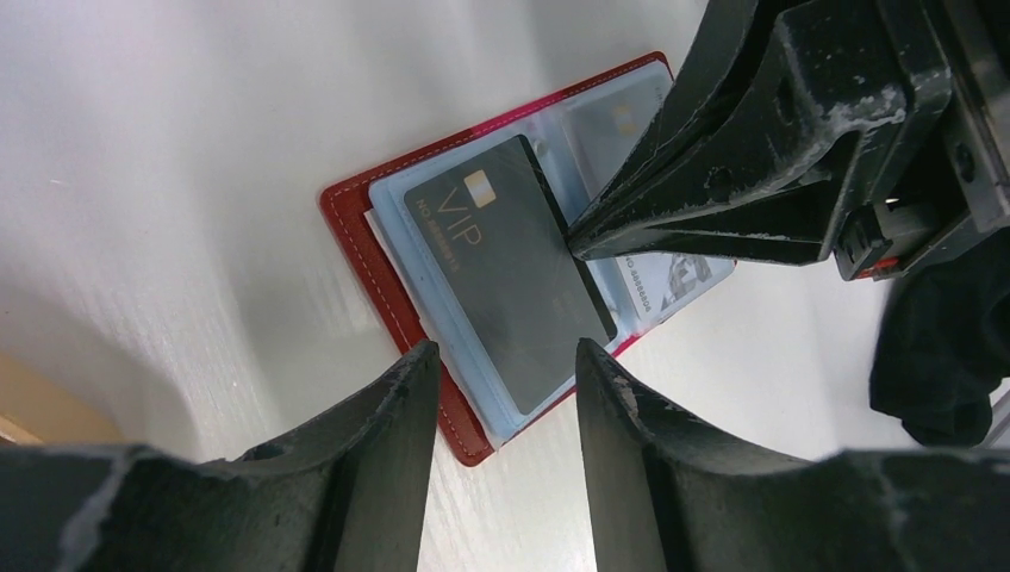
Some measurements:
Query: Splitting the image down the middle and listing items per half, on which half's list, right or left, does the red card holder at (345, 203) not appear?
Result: Right
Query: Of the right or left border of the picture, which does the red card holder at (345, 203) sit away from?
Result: Right
